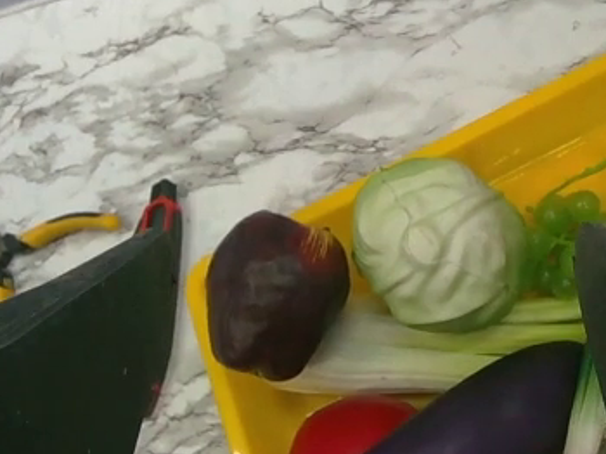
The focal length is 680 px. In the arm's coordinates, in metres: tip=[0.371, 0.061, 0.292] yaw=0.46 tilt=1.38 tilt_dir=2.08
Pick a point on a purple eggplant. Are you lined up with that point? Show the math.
Purple eggplant: pixel (496, 427)
Going straight down, the gripper lands at: (482, 391)
Offset right in the image ≈ 0.005 m
Offset up in the image ≈ -0.016 m
Image right, in the arm's axes = (cos(yaw), sin(yaw)) = (cos(0.46), sin(0.46)) = (0.896, 0.444)
Image up, in the arm's axes = (-sin(yaw), cos(yaw)) = (-0.444, 0.896)
Move = offset right * image right + offset up * image up = 0.005 * (0.896, 0.444) + (-0.016) * (-0.444, 0.896) = (0.012, -0.012) m
Goal = tip + move = (0.371, 0.061) + (0.012, -0.012) = (0.383, 0.049) m
Length of the move = sqrt(0.012^2 + (-0.012)^2) = 0.017 m
Lined up (within 0.02 m)? 0.017 < 0.02, so yes
